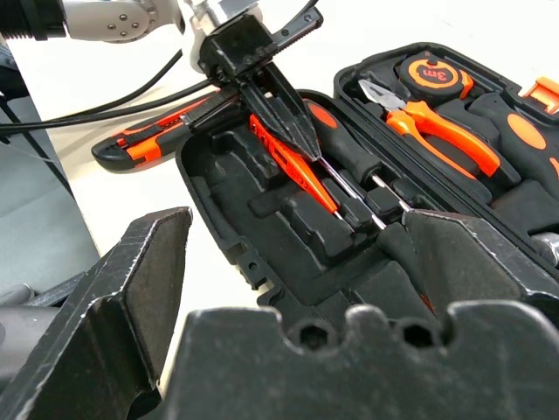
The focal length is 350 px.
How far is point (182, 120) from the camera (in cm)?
26.8
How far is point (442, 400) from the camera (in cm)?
4.3
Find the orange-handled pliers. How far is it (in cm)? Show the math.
Location: (412, 118)
Edges: (360, 83), (514, 184)
Size in the image = √((514 − 360)² + (184 − 83)²) = 184 px
Physical size ≈ 13.5 cm
Depth = focal length × physical size / size in the image = 350 × 13.5 / 184 = 25.7 cm
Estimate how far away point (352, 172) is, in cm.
23.6
